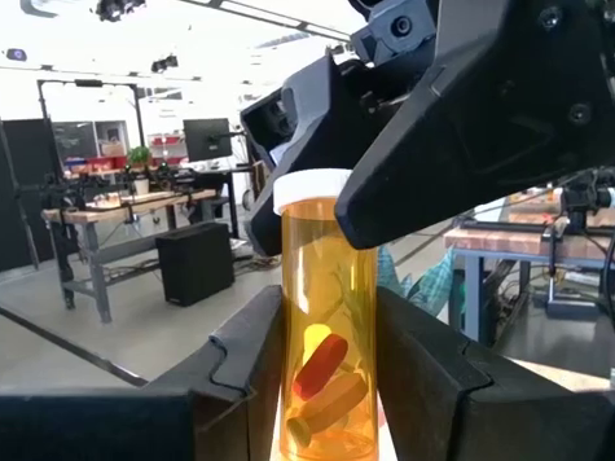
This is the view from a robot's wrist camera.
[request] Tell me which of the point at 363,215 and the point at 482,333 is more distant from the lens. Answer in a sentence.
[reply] The point at 482,333 is further away.
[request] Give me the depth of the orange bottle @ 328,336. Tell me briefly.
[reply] 8.9 centimeters, roughly.
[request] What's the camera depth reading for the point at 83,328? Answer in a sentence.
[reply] It's 309.3 centimeters away.
